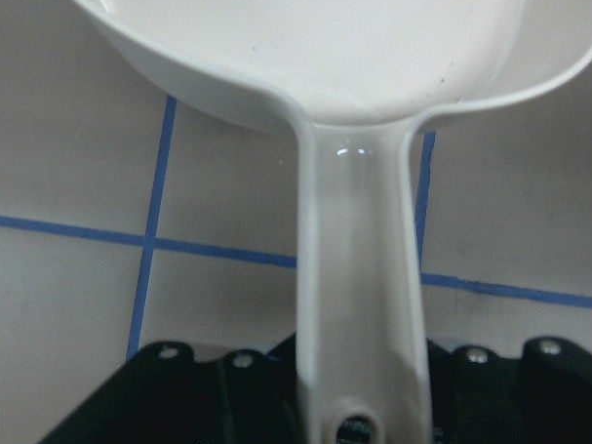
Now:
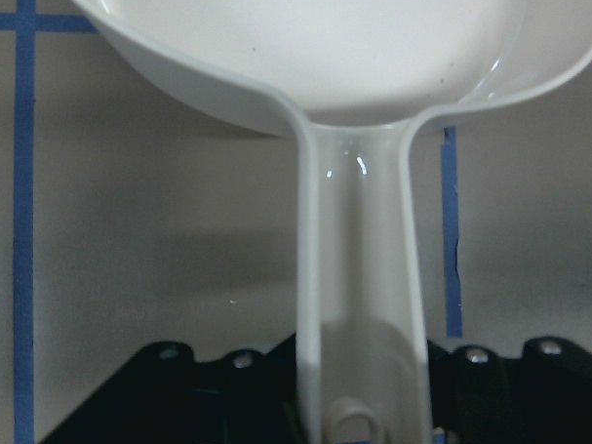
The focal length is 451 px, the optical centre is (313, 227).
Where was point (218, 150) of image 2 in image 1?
hidden
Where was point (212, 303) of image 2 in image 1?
[273, 185]
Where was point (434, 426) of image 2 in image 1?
on the gripper
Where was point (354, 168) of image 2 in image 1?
moved
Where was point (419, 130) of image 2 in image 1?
moved
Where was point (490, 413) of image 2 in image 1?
on the gripper
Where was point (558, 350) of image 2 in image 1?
on the gripper
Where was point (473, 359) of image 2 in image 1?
on the gripper
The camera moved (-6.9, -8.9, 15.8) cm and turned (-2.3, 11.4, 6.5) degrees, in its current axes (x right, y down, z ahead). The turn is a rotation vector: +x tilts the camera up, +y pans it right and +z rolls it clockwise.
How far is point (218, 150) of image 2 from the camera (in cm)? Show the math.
Match in image 1: hidden, so can't triangulate
Depth by eye ≈ 25.8 cm
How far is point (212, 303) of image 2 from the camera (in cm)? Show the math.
Match in image 1: (273, 185)
Lens distortion: small
Without the rotation = (273, 185) rotated by (2.3, -11.4, -6.5) degrees = (174, 175)
Disparity in y = 175 - 303 = -128 px
Pixels from centre = 175 - 227 = -52 px
Depth = (focal length * move down - pixels from centre * move ahead) / disparity = (451 * (-8.9) - (-52) * 15.8) / (-128) = (-4013.9 - (-821.6)) / (-128) = -3192.3 / (-128) = 24.9 cm
